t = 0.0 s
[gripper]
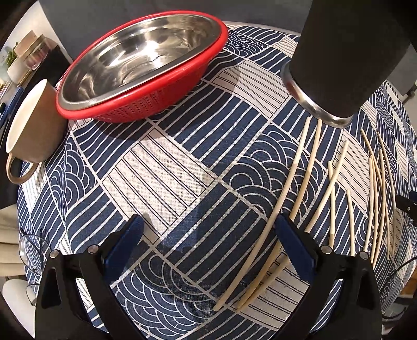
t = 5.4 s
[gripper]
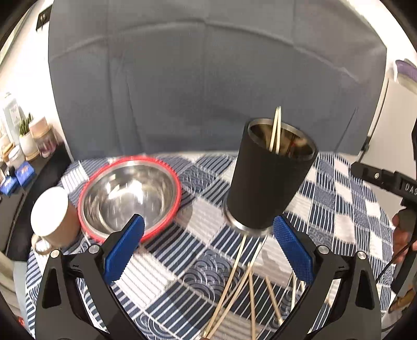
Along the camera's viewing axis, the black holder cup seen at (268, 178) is 7 inches out.
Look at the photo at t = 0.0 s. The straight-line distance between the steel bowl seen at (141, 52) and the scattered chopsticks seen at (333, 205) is 11 inches.
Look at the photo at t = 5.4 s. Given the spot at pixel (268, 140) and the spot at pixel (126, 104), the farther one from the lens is the spot at pixel (126, 104).
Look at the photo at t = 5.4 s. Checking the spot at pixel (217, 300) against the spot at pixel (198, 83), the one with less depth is the spot at pixel (217, 300).
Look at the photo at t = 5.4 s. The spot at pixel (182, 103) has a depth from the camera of 13 inches.
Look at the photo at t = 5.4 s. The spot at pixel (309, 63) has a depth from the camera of 11 inches.
